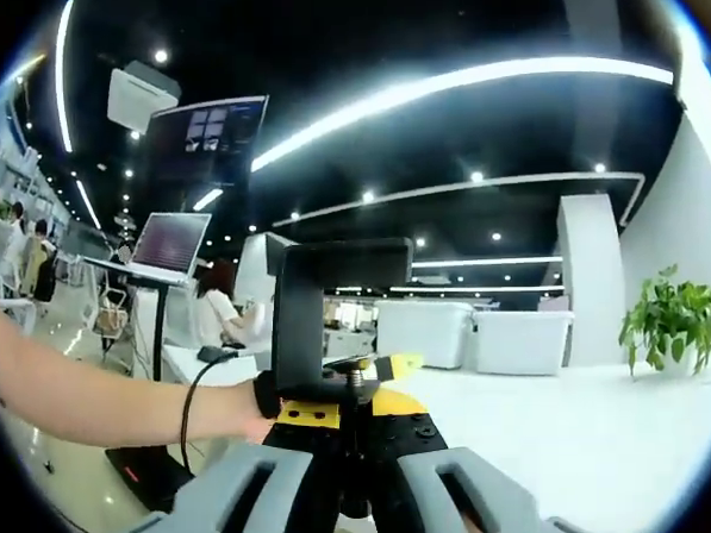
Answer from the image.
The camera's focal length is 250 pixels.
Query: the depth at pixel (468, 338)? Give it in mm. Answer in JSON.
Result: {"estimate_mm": 969}
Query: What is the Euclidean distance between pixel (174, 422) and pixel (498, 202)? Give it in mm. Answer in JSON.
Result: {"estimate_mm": 4027}
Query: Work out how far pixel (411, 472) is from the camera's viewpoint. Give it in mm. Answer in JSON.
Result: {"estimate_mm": 48}
